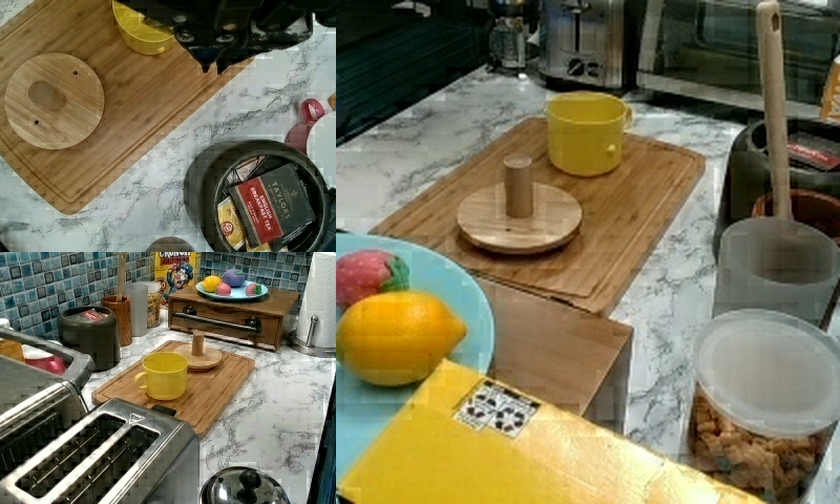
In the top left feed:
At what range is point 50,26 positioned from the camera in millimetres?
500

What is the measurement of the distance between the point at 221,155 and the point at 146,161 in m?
0.153

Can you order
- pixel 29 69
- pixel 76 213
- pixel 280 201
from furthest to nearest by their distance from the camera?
pixel 76 213 > pixel 29 69 > pixel 280 201

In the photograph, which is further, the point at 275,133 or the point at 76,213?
the point at 275,133

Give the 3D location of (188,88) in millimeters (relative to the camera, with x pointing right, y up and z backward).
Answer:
(32, 59, -514)

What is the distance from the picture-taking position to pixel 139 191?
51.6cm

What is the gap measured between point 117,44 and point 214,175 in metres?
0.259

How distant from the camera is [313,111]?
1.680 feet

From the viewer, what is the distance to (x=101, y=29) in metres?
0.506

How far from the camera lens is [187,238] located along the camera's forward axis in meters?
0.520

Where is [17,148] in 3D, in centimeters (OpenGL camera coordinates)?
(-22.7, -3.4, -48.2)

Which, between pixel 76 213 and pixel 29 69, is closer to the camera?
pixel 29 69

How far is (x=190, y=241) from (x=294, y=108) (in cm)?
27.8

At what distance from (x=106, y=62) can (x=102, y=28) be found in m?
0.054

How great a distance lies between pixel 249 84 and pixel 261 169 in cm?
18.0

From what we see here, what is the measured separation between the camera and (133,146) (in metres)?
0.501

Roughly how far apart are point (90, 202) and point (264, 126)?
1.005 ft

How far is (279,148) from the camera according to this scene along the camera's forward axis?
40.6cm

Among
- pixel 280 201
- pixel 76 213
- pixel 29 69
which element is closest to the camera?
pixel 280 201

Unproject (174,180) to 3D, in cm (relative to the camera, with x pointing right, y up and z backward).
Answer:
(1.1, -8.7, -52.2)

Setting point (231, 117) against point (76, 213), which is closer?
point (76, 213)

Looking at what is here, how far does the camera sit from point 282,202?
40.2 centimetres

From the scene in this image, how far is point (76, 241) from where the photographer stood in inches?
19.62
